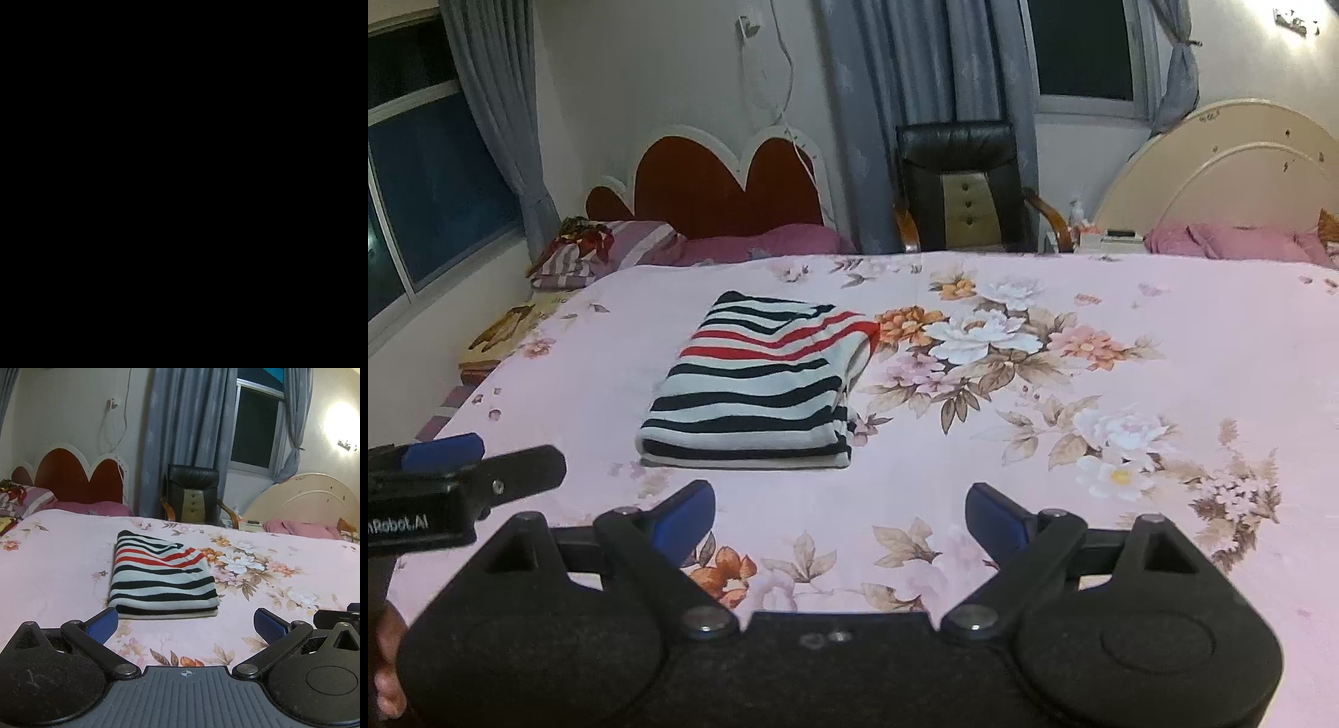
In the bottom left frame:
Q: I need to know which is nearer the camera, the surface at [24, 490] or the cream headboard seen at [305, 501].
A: the surface at [24, 490]
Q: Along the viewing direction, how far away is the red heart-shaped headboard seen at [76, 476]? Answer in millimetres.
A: 1676 millimetres
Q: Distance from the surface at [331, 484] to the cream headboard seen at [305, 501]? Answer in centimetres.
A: 43 centimetres
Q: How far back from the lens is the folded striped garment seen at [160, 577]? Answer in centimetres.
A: 43 centimetres
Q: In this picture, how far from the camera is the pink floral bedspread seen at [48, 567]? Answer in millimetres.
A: 472 millimetres
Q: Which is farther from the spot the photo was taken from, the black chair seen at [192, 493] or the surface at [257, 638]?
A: the black chair seen at [192, 493]
